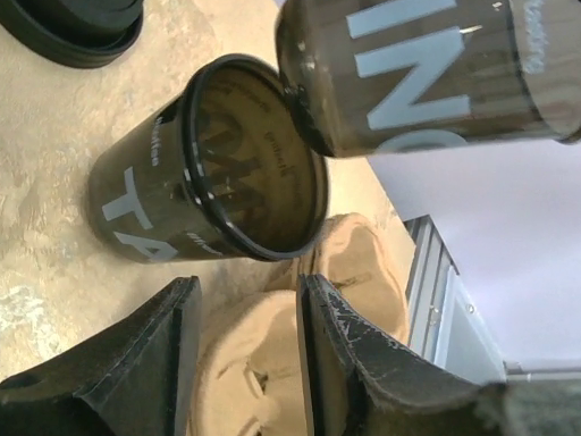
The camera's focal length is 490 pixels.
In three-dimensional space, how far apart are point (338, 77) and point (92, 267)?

approx 15.6 centimeters

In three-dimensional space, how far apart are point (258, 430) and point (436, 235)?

approx 40.1 centimeters

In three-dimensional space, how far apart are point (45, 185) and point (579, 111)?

approx 21.9 centimeters

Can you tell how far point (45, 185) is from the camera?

The camera is 22.7 centimeters from point (45, 185).

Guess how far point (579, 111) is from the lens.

Depth: 14.7 centimeters.

